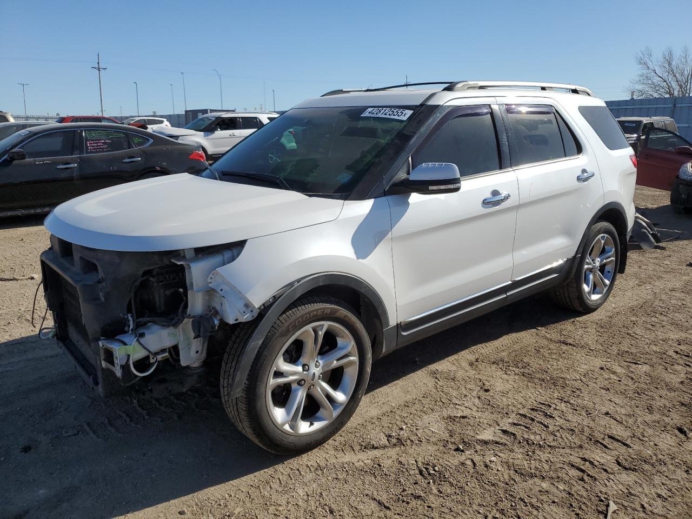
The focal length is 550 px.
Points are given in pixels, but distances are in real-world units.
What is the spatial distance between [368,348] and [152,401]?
1.53 m

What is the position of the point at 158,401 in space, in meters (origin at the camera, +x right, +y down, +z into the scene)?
(-1.25, 0.95, 3.69)

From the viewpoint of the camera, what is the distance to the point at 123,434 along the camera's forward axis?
11.0ft

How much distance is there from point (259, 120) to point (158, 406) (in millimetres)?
14663

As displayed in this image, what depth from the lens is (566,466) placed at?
302 cm

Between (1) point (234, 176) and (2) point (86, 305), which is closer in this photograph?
(2) point (86, 305)

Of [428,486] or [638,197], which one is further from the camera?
[638,197]

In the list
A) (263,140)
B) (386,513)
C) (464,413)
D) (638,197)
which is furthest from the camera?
(638,197)

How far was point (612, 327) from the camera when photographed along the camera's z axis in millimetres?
4945

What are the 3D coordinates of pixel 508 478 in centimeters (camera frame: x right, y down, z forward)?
(86, 115, 292)

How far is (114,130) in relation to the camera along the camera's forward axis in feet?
30.5

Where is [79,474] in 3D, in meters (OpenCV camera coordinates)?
(-1.43, 1.16, 2.98)

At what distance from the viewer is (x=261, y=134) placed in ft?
14.2

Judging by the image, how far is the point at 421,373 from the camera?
161 inches

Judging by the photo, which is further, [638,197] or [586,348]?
[638,197]

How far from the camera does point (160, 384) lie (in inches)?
118

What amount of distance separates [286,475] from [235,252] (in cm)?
123

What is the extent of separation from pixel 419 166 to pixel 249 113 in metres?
14.6

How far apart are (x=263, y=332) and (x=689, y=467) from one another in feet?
7.90

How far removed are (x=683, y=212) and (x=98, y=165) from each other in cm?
1035

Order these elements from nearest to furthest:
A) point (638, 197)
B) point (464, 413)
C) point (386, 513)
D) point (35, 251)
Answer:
point (386, 513)
point (464, 413)
point (35, 251)
point (638, 197)

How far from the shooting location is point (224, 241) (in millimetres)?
2744

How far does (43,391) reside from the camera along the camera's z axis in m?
3.78
